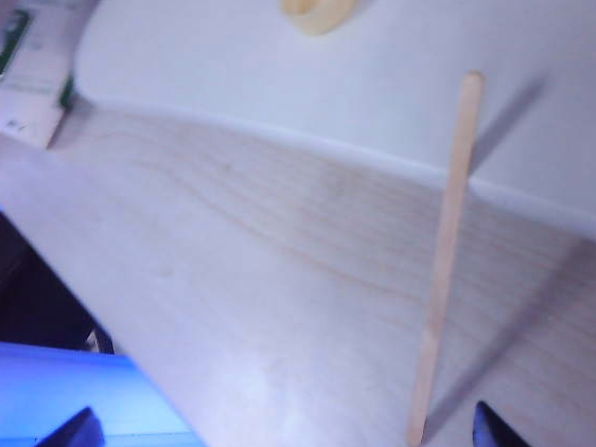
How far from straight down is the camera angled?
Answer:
around 42°
